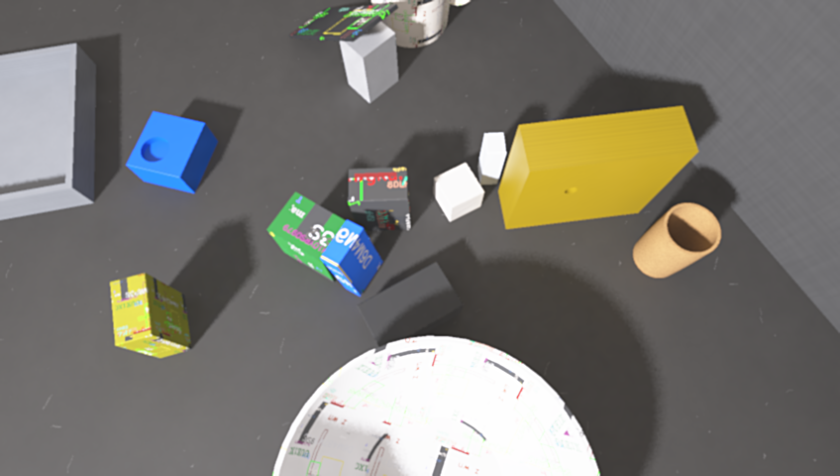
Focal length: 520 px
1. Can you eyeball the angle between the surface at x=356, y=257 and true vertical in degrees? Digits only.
11
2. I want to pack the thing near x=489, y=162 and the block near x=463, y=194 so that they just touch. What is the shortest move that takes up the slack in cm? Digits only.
1.3
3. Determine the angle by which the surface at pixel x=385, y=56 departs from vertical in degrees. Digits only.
0
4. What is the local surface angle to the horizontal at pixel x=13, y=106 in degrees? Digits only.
0
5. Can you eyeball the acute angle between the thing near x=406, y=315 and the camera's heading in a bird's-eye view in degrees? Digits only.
61
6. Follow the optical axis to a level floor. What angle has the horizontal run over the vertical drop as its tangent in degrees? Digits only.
20
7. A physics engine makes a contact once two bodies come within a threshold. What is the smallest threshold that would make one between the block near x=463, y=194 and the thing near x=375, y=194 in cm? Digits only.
2.8
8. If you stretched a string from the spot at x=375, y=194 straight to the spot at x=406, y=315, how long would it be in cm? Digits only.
11.9
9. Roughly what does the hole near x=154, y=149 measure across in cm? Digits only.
3.1
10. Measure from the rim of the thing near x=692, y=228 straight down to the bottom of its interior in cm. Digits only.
7.6
